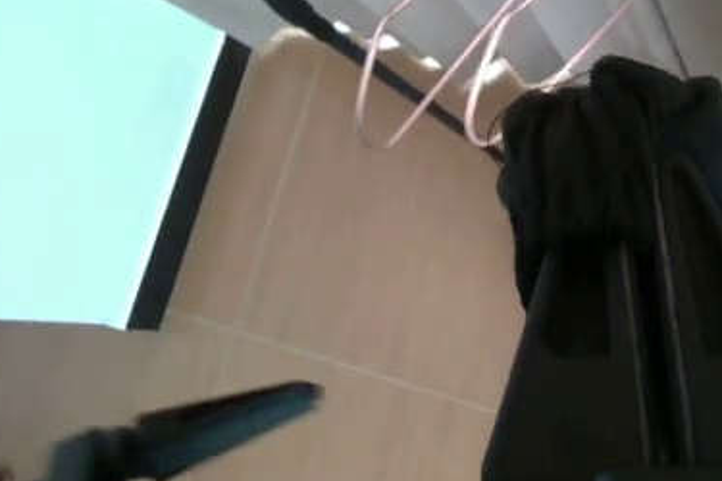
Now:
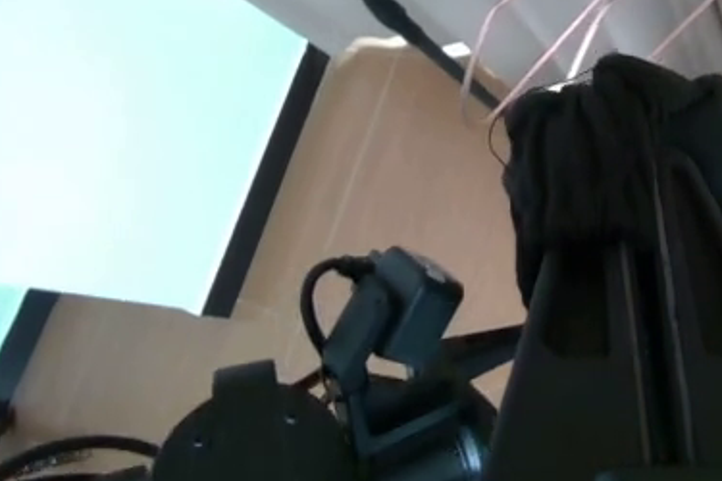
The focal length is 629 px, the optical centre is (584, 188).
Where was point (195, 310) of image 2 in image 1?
[118, 325]
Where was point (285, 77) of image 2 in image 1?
[204, 71]
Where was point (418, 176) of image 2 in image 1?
[354, 170]
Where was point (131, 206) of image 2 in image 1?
[36, 218]
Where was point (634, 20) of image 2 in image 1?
[566, 3]
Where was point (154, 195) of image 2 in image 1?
[62, 204]
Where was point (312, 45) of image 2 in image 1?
[231, 37]
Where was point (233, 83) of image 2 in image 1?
[145, 79]
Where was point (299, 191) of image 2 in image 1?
[227, 191]
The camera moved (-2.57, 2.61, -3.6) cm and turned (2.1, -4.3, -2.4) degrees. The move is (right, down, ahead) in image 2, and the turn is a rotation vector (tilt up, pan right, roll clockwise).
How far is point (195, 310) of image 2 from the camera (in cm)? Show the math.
Match in image 1: (118, 325)
Lens distortion: too large to triangulate
Depth: about 170.8 cm
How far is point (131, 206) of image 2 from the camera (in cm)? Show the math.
Match in image 1: (36, 218)
Lens distortion: too large to triangulate
Depth: about 151.8 cm
